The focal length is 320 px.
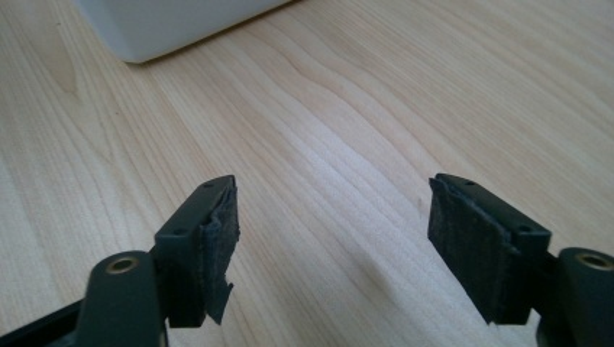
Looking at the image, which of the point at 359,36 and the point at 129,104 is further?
the point at 359,36

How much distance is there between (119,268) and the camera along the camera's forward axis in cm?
6.3

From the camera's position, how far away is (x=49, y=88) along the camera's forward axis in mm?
167

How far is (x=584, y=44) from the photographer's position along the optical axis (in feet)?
0.686

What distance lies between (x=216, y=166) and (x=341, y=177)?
0.195 ft

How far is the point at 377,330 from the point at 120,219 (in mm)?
115

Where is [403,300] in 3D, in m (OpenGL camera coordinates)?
(0.039, -0.051, -0.126)

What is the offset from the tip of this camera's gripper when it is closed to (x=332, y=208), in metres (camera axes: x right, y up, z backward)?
(0.003, -0.010, -0.031)

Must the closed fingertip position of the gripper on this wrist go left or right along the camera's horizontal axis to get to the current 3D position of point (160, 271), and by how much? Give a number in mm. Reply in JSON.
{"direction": "left", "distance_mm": 39}

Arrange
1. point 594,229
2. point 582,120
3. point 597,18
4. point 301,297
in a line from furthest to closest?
point 597,18, point 582,120, point 594,229, point 301,297

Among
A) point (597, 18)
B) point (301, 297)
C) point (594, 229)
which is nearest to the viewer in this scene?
point (301, 297)

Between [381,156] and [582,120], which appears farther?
[582,120]

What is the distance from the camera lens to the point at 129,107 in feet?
0.535

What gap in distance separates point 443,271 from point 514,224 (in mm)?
74

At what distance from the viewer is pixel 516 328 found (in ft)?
0.364

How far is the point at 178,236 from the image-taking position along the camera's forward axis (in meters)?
0.065

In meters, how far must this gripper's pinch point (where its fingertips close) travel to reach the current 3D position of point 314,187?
0.036

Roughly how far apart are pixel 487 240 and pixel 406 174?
0.084 m

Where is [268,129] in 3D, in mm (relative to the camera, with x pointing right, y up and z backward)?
(-19, 22, -161)

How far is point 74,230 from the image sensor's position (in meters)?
0.132

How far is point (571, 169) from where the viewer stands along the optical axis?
16.2 centimetres

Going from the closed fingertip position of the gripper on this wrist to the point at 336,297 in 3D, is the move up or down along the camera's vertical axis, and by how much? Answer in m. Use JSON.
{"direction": "down", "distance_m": 0.043}

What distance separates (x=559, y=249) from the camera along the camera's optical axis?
139 mm

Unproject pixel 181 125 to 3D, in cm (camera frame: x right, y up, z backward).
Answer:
(-6.3, 2.5, -16.0)

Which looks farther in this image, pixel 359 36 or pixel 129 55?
pixel 359 36

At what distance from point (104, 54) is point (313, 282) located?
0.569ft

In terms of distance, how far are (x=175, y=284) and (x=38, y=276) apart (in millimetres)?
97
